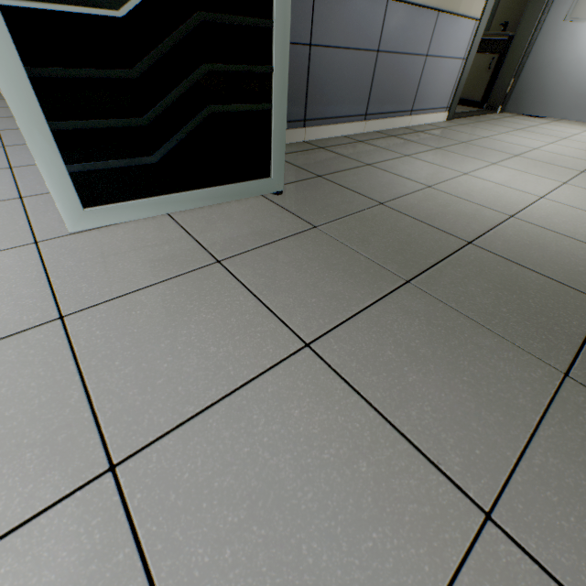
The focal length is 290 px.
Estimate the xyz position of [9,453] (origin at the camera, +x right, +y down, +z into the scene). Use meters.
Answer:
(-0.55, 0.31, 0.57)

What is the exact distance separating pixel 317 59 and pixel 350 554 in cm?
287

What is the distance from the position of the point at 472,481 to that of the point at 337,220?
113cm

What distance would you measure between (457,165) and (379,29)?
4.49 feet

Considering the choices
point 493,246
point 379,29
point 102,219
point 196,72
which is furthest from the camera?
point 379,29

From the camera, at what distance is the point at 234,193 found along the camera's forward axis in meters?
1.48

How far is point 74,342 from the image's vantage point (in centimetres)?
78

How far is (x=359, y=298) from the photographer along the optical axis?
989 millimetres

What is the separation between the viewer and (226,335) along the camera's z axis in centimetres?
83

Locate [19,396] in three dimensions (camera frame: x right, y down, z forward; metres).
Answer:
(-0.61, 0.23, 0.65)

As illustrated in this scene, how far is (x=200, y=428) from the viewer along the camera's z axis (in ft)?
2.05

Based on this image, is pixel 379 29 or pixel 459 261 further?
pixel 379 29

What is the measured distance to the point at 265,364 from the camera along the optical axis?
0.76 meters

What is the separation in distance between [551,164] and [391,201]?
1945 millimetres

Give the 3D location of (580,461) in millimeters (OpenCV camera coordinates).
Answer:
(611, 358, 622)

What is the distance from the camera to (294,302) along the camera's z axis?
0.95m

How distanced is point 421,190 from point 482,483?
165 cm

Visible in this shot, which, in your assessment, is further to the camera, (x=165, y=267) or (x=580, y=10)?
(x=580, y=10)

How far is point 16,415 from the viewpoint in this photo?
624 millimetres

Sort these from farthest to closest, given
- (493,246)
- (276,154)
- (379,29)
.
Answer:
1. (379,29)
2. (276,154)
3. (493,246)

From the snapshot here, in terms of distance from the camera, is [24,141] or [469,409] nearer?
[469,409]

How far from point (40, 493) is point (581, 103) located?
671 centimetres

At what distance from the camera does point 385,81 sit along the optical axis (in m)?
2.84
